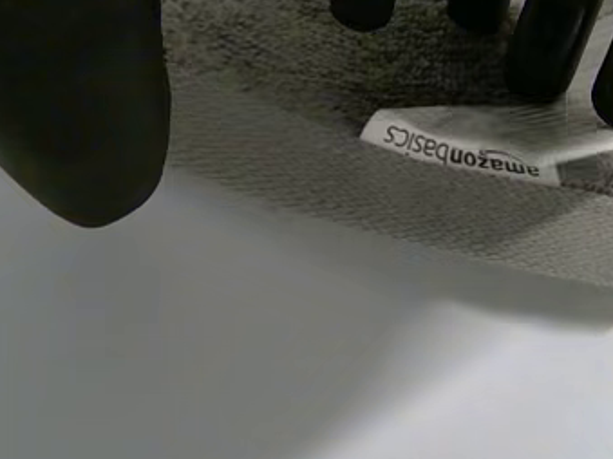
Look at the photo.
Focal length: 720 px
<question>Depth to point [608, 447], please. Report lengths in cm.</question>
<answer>24.8 centimetres or so.</answer>
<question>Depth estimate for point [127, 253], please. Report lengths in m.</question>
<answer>Roughly 0.226 metres.</answer>
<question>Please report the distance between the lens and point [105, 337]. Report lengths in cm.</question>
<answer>Somewhere near 21.3 centimetres.</answer>
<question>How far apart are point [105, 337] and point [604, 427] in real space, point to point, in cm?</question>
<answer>Roughly 17.3 centimetres in a straight line.</answer>
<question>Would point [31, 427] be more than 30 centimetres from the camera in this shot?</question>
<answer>No</answer>
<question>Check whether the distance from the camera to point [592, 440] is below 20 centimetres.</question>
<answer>No</answer>
